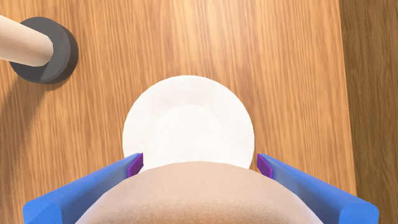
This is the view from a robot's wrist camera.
Give me the direct distance from the plate at (188,124) to the spot at pixel (220,11). (in centimetres) A rough figure will do.
Answer: 16 centimetres
More than 14 centimetres between the camera and the spot at pixel (163,52)? Reply YES or NO.
Answer: YES
What's the distance between the spot at pixel (112,67) and the spot at pixel (55,162) (centimetres)? A rough figure will do.
Answer: 16 centimetres
Depth to the spot at pixel (55,162), please. (in centimetres) A rough figure will do.
Answer: 29 centimetres
Range to the plate at (188,124) (centimetres)? A rough figure will do.
Answer: 27 centimetres
Check: the spot at pixel (112,67) nearer than 41 centimetres to camera? Reply YES or NO.
Answer: YES
Quick check: how far is the spot at pixel (84,66) from the spot at pixel (320,117) (centimetres)? A rough figure will do.
Answer: 34 centimetres
